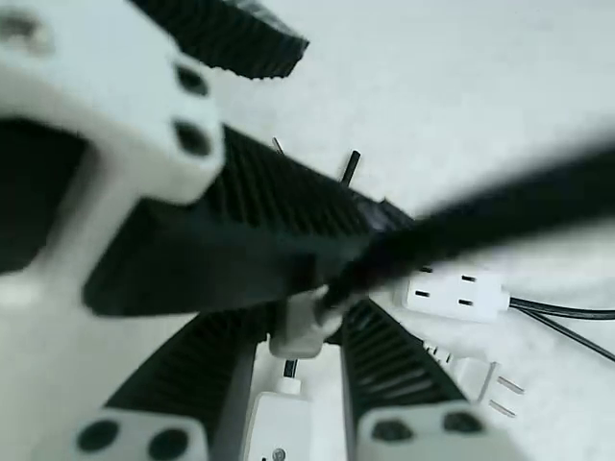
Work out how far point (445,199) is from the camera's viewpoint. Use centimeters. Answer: 25.6 cm
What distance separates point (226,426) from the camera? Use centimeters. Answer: 8.1 cm
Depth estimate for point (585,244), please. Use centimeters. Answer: 25.7 cm
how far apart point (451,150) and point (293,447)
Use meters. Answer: 0.189 m
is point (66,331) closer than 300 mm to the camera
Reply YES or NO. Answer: YES
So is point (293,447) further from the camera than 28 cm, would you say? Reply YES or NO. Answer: NO
